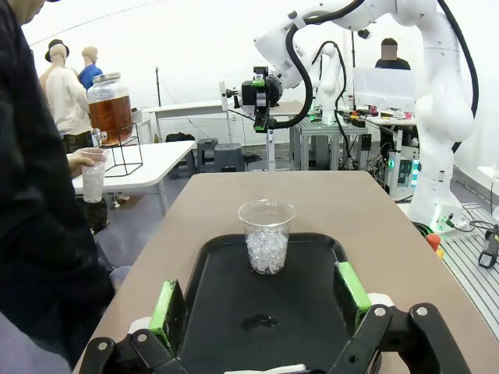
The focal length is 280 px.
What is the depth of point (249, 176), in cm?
88.4
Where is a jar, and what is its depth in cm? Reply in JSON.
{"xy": [110, 105], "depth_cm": 84.4}
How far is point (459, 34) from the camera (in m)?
0.495
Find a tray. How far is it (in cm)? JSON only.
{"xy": [253, 321], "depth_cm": 37.3}
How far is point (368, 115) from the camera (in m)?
2.447
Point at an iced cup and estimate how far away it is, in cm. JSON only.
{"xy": [270, 234], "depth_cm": 42.0}
